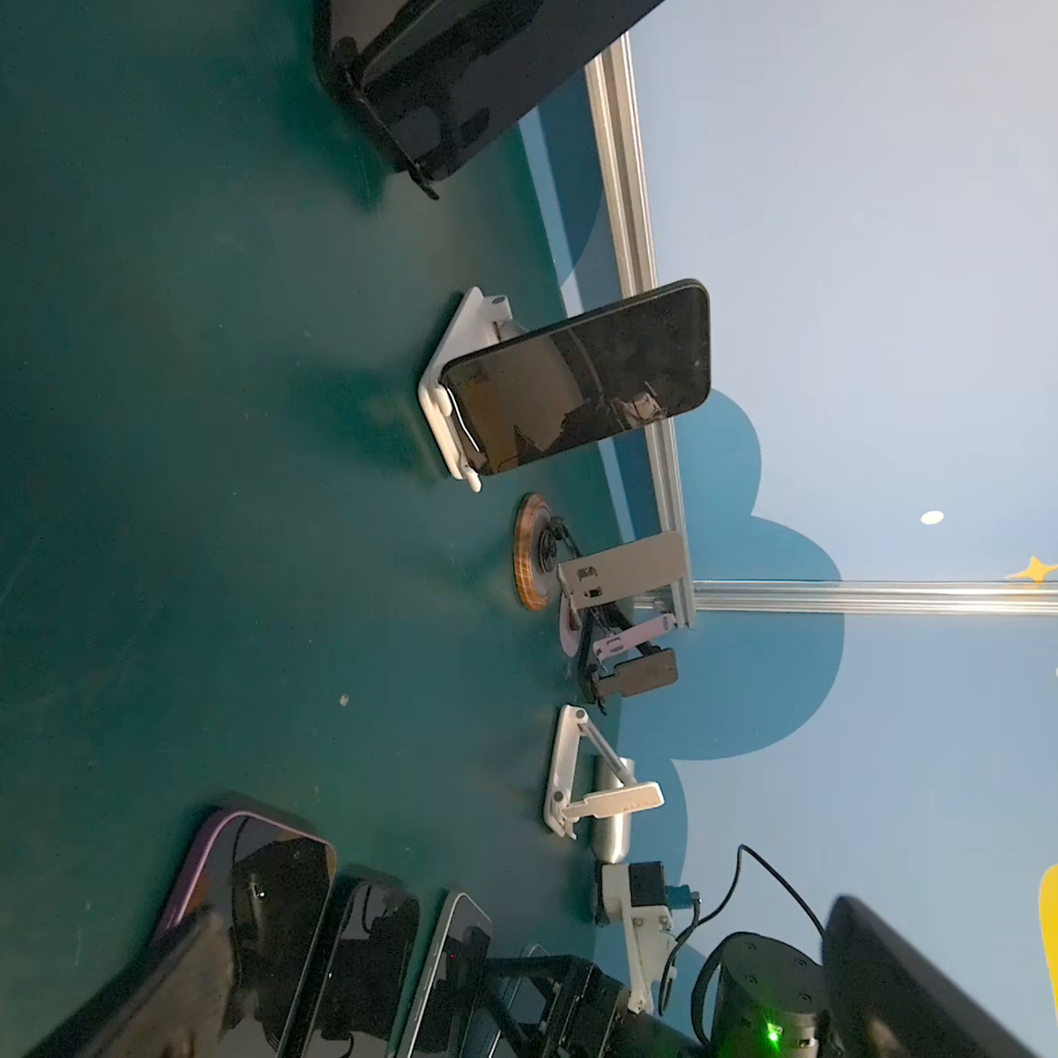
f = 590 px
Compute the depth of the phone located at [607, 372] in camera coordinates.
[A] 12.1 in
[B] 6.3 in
A
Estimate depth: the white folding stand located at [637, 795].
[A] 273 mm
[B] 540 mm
B
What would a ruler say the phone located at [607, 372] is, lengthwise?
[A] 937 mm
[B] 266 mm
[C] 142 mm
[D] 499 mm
C
